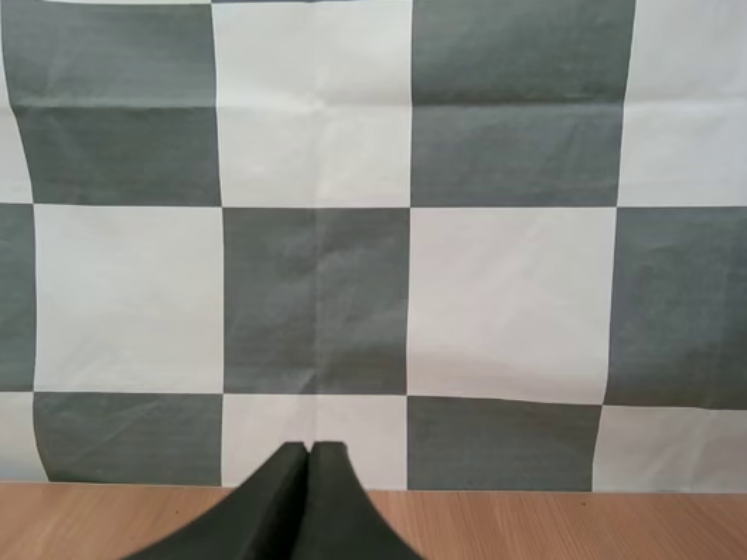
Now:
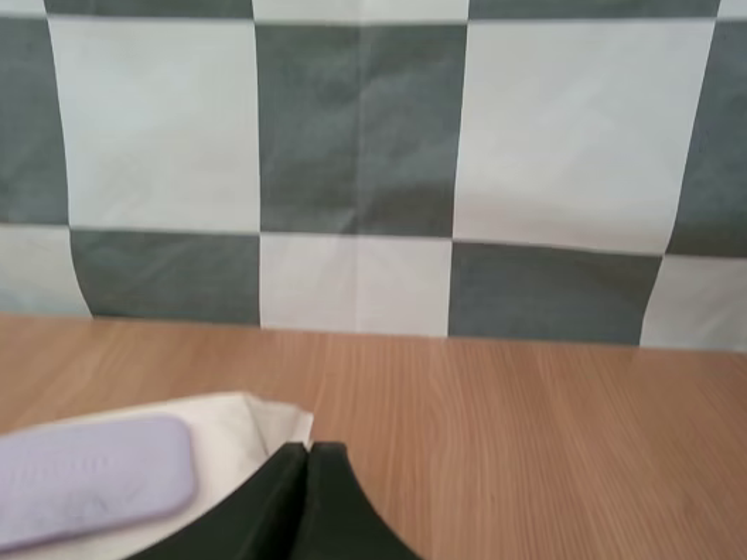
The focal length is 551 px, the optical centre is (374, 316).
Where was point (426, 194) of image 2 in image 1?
[380, 354]
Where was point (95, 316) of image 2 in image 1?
[52, 480]
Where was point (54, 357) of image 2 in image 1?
[4, 528]
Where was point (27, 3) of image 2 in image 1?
[16, 195]
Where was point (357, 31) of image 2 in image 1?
[313, 215]
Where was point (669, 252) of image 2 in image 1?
[607, 402]
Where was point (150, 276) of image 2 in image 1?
[112, 438]
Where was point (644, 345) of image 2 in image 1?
[596, 491]
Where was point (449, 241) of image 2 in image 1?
[403, 396]
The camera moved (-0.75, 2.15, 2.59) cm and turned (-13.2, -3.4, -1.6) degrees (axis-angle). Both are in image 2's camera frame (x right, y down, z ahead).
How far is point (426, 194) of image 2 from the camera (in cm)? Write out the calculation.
Match in image 1: (380, 354)
Lens distortion: small
Without the rotation = (380, 354) rotated by (13.2, 3.4, 1.6) degrees = (414, 227)
Shift in y = 227 - 194 = 33 px
Pixels from centre = 227 - 316 = -89 px
Depth = (focal length × move down - pixels from centre × move ahead) / shift = (551 × 2.15 - (-89) × 2.59) / 33 = (1184.65 - (-230.51)) / 33 = 1415.16 / 33 = 42.9 cm
